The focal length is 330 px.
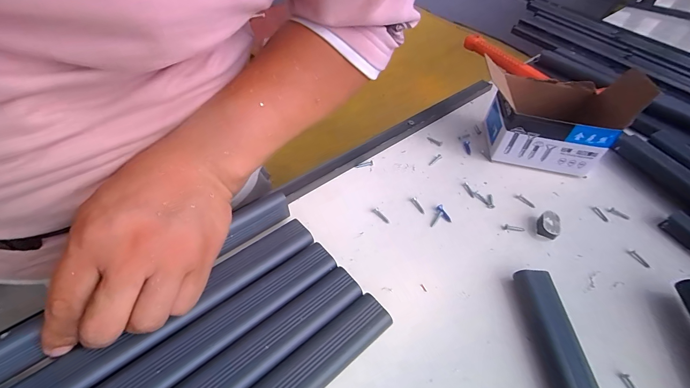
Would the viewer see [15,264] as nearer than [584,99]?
Yes

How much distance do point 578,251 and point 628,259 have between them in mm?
46

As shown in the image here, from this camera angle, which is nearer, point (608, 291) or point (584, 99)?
point (608, 291)

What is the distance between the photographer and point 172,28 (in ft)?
0.563

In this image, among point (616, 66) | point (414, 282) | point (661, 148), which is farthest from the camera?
point (616, 66)

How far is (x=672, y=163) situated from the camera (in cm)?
34.9

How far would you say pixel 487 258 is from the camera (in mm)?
289

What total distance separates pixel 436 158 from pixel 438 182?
0.034 m

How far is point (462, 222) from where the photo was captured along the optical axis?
31.2 centimetres

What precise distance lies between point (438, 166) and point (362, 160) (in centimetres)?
8.6

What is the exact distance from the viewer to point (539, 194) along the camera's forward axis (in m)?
0.345

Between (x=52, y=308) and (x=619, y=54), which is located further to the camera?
(x=619, y=54)

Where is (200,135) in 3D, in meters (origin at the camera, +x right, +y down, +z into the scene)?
(-0.104, -0.042, 0.236)

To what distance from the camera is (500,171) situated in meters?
0.365

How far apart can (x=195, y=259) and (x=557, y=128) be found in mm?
351

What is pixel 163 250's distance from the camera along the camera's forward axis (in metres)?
0.193

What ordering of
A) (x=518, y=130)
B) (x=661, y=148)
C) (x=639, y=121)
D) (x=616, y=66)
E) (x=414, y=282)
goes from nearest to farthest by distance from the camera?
1. (x=414, y=282)
2. (x=518, y=130)
3. (x=661, y=148)
4. (x=639, y=121)
5. (x=616, y=66)

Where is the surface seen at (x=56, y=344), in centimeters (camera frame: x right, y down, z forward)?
(-16.8, 8.7, 19.1)

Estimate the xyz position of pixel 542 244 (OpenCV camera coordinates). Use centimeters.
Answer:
(18.2, 4.7, 30.4)

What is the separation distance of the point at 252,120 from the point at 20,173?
139mm

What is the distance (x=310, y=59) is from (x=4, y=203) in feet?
0.726

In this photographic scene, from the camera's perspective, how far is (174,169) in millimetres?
217

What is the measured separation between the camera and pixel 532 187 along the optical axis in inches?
13.86
